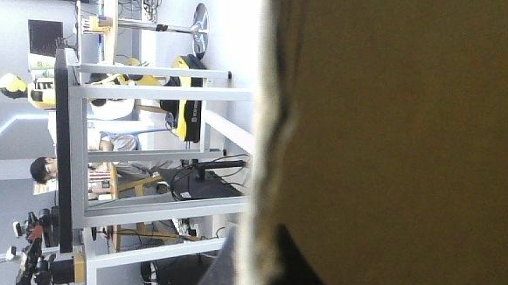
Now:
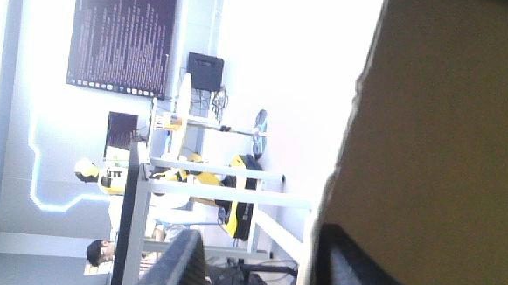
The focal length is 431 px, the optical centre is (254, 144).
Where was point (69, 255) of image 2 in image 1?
[14, 178]
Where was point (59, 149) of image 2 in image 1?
out of view
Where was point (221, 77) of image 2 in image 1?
out of view
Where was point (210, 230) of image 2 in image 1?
[160, 136]
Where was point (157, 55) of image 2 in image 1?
out of view
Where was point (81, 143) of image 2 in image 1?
[2, 58]
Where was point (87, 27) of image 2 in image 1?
out of view
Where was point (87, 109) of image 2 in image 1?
[1, 18]
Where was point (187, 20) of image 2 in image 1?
out of view
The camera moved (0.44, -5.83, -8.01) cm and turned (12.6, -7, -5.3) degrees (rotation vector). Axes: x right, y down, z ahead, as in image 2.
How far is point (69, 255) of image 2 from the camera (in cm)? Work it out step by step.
Match in image 1: (14, 178)
Lens distortion: small
Corrected for the turn = (14, 178) rotated by (-12.6, 7, 5.3) degrees = (66, 252)
Parallax in x = 66 - 69 = -3 px, too small to triangulate
Depth: about 521.3 cm
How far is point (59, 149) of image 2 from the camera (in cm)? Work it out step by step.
Match in image 1: out of view, so can't triangulate
Depth: about 483.4 cm
